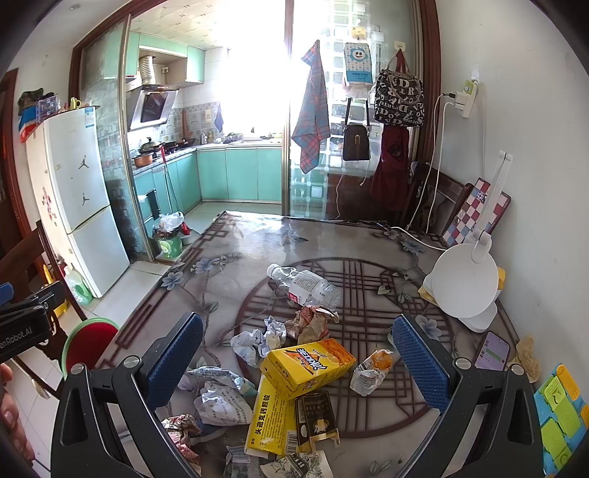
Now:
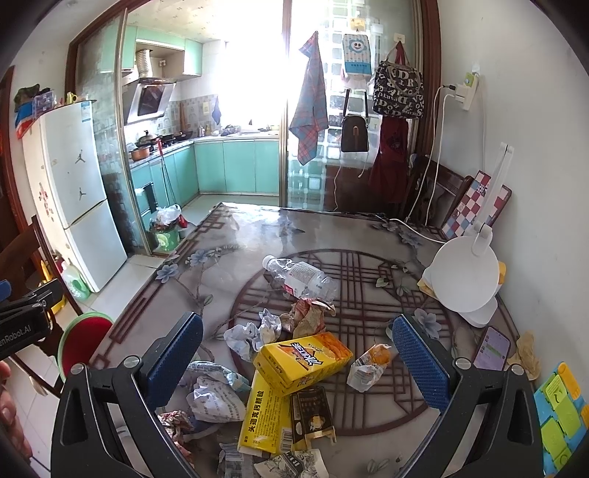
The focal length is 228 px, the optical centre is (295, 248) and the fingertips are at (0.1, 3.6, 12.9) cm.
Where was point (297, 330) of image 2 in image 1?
[302, 336]
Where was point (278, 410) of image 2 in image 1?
[284, 413]
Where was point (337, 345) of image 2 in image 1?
[341, 351]
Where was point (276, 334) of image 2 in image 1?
[281, 340]
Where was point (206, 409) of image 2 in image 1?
[214, 412]
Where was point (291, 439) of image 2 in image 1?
[296, 441]
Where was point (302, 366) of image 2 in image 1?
[307, 370]
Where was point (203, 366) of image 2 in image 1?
[211, 371]
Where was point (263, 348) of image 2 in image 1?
[269, 354]
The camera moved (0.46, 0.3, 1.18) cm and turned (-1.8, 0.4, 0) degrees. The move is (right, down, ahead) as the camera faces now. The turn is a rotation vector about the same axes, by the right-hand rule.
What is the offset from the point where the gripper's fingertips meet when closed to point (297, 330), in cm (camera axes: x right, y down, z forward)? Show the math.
Match in image 1: (302, 336)
Lens distortion: small
With the camera's turn undone = (302, 336) rotated by (1.8, -0.4, 0) degrees = (300, 328)
Disparity in x = 300 − 297 = 3 px, too small to triangulate
Depth ≈ 33.0 cm
Right of the camera ≈ 0.3 cm
Down from the camera ≈ 12.4 cm
Offset = (right, down, depth) − fingertips = (0.3, 12.4, 33.0) − (0.1, 3.6, 12.9) = (0.2, 8.8, 20.1) cm
Between the fingers? no
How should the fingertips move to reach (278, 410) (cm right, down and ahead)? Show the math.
Match in image 1: (284, 413)
Lens distortion: too large to triangulate
Depth ≈ 21.4 cm
Right of the camera ≈ -1.9 cm
Down from the camera ≈ 18.8 cm
Offset = (right, down, depth) − fingertips = (-1.9, 18.8, 21.4) − (0.1, 3.6, 12.9) = (-2.0, 15.2, 8.5) cm
Between the fingers? no
